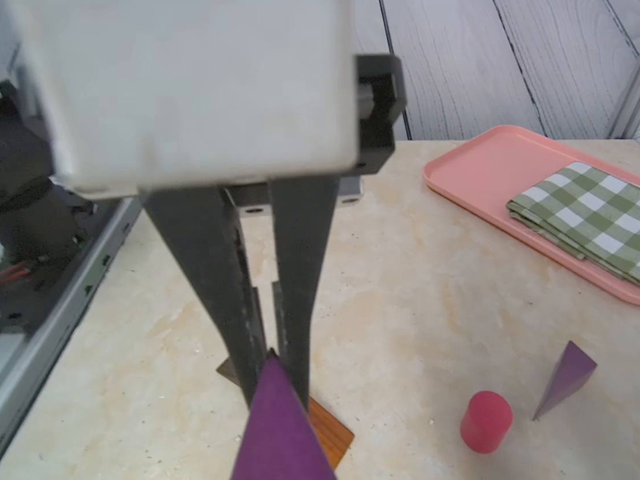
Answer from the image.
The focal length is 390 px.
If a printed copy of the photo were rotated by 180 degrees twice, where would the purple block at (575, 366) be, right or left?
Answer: right
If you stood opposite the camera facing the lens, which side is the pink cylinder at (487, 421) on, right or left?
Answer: left
